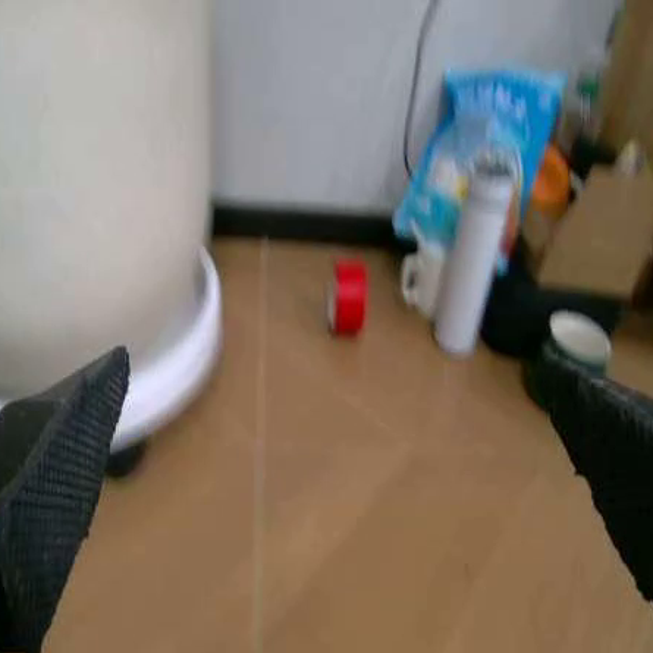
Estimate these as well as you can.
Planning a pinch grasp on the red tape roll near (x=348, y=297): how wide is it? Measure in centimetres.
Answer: 5.8 centimetres.
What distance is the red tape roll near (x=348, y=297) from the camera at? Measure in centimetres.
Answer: 73.8 centimetres.
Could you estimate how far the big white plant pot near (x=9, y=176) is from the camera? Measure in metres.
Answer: 0.377 metres.
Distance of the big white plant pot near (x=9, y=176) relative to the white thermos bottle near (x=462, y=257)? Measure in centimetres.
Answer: 59.5 centimetres.
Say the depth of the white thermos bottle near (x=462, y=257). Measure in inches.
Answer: 28.2 inches.
